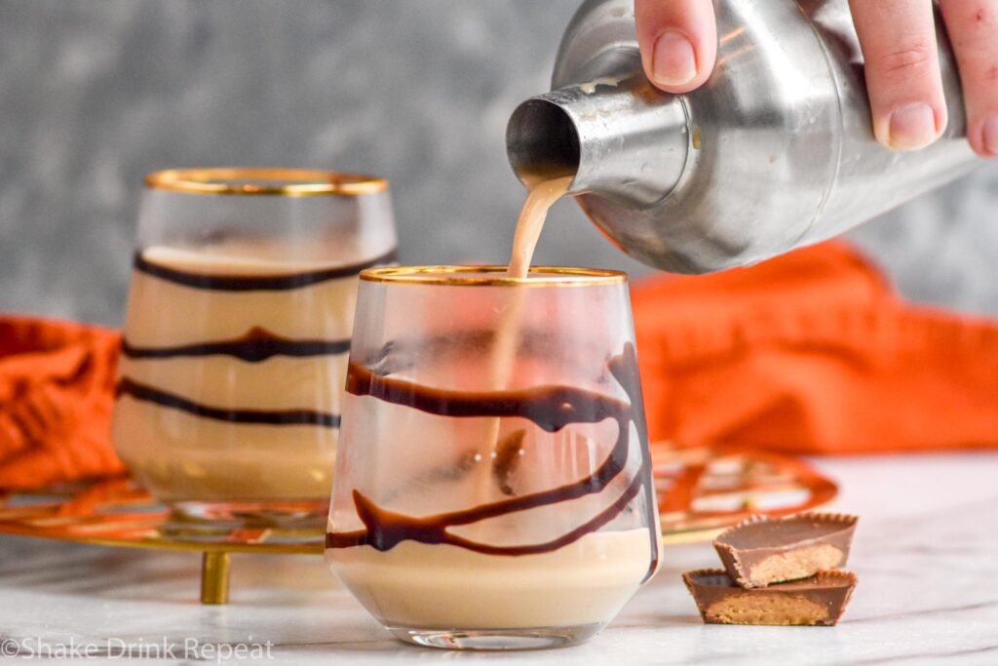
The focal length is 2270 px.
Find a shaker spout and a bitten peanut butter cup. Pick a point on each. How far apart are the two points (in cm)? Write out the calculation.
Shaker spout: at (601, 137), depth ≈ 60.6 cm
Bitten peanut butter cup: at (771, 599), depth ≈ 64.2 cm
Offset across the image ≈ 13.6 cm
Depth offset = 64.2 - 60.6 = 3.6 cm
Distance = √(offset across the image² + depth offset²) = √(13.6² + 3.6²) = 14.1 cm
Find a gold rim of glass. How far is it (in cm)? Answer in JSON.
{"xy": [490, 280], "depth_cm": 58.4}
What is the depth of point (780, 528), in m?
0.679
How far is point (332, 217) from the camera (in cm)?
73.4
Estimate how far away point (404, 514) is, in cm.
58.4
